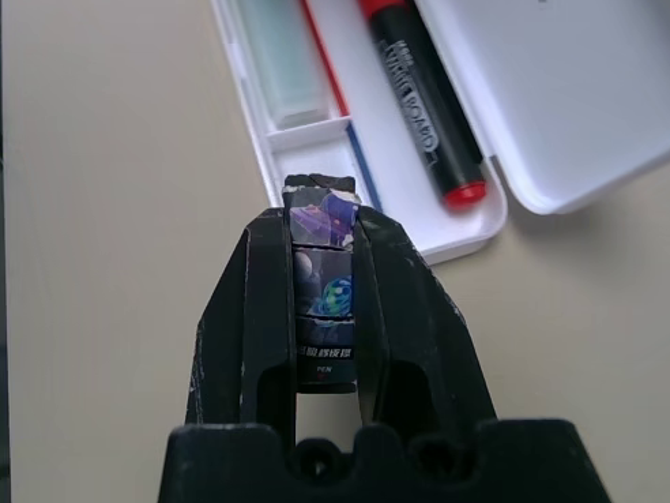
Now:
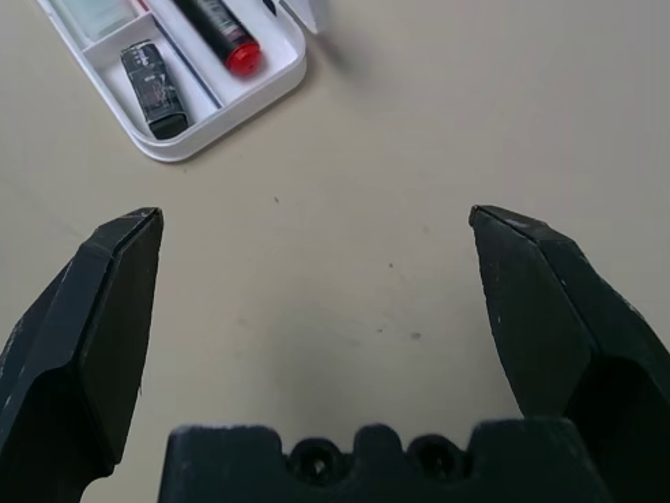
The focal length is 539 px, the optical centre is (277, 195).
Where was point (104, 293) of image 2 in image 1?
on the gripper
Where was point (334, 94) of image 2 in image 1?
[519, 280]
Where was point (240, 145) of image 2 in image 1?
hidden
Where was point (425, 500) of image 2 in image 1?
on the gripper
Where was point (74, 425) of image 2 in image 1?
on the gripper
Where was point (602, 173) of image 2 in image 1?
out of view
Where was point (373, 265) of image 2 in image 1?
hidden
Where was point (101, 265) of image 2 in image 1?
on the gripper
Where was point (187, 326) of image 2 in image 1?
hidden
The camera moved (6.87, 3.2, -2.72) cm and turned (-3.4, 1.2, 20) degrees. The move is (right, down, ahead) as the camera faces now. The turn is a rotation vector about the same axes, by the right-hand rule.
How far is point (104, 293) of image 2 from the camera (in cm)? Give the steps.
Same point in image 1: it moves with the camera, so can't triangulate
Depth ≈ 8.7 cm
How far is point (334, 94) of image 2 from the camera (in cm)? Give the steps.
Same point in image 1: (519, 280)
Lens distortion: small
With the camera's turn undone = (519, 280) rotated by (3.4, -1.2, -20) degrees = (514, 163)
Disparity in x = 514 - 334 = 180 px
Pixels from centre = 514 - 277 = 237 px
Depth = (focal length × move right - pixels from centre × move ahead) / disparity = (539 × 6.87 - 237 × (-2.72)) / 180 = (3702.93 - (-644.64)) / 180 = 4347.57 / 180 = 24.2 cm
